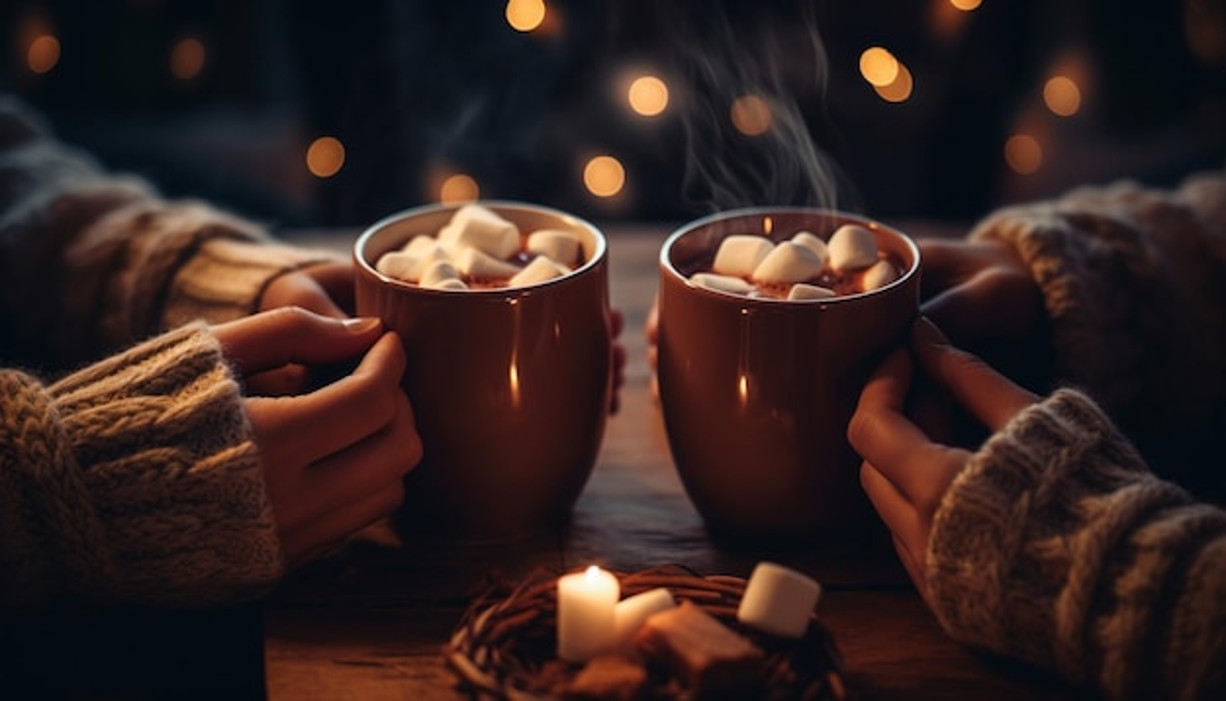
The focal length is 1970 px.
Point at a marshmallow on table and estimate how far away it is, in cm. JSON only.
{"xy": [778, 600], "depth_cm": 64.0}
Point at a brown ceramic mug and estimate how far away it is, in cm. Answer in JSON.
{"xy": [496, 382], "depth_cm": 70.3}
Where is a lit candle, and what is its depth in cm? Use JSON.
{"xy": [586, 613], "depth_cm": 63.2}
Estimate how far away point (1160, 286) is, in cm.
82.1
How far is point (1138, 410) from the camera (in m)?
0.818
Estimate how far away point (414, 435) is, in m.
0.708
